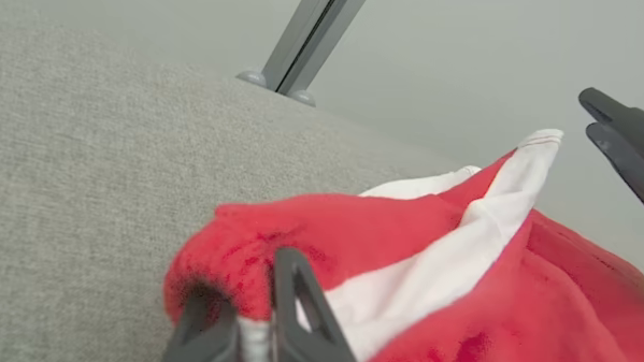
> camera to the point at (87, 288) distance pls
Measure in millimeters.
About 139 millimeters
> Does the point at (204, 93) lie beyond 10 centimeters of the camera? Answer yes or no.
Yes
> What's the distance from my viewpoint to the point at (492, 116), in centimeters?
About 74 centimeters
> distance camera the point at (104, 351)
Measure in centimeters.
About 13 centimeters
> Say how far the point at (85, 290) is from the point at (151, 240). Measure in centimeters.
About 3 centimeters
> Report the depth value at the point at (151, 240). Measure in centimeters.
About 16 centimeters
